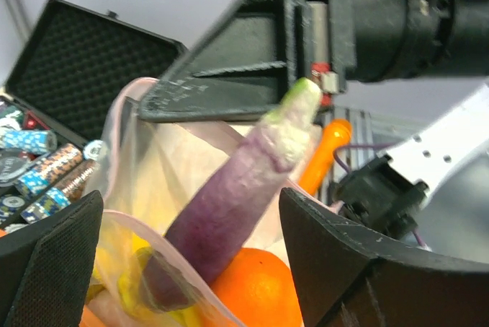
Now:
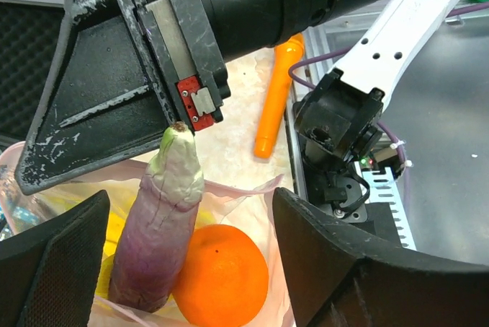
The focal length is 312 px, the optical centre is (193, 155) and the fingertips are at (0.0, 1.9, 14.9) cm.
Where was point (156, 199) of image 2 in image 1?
[258, 151]
